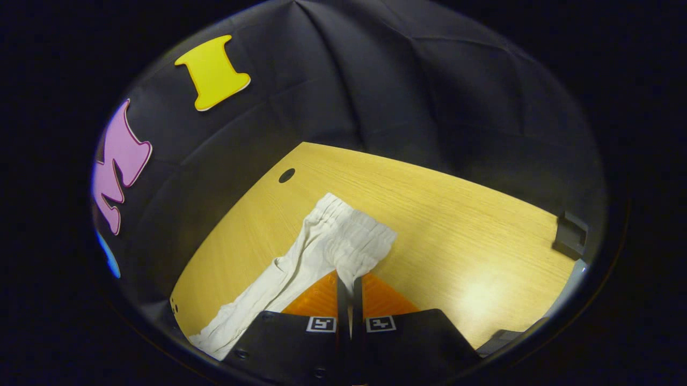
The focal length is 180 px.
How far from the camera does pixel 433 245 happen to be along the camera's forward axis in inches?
6.69

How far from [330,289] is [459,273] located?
13.2cm

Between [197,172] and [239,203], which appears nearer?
[197,172]

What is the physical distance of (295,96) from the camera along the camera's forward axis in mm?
507

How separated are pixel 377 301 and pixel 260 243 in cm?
30.8

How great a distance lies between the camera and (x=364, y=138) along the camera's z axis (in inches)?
25.16

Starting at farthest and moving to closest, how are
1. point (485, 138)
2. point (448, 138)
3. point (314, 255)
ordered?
point (448, 138), point (485, 138), point (314, 255)

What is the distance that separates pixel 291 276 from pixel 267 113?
0.551 m

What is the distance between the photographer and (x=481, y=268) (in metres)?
0.122

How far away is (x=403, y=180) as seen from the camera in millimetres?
258

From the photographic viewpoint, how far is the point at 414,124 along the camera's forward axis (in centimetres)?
50.5

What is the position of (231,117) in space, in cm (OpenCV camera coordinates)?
(-34.4, -27.6, 38.4)

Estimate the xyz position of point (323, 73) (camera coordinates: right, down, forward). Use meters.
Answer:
(-0.072, -0.481, 0.442)

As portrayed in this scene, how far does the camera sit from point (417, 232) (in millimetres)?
191

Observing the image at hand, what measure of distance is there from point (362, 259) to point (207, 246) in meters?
0.543

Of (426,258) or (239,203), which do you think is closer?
(426,258)

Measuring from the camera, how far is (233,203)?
1.688 ft

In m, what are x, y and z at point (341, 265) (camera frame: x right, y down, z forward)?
(-0.003, 0.075, 0.157)

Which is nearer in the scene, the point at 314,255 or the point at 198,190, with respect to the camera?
the point at 314,255

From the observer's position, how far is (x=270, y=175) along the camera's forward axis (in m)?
0.541

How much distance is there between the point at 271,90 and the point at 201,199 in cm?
46.7

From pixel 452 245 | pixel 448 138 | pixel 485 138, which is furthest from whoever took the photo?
pixel 448 138

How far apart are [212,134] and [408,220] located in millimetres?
553
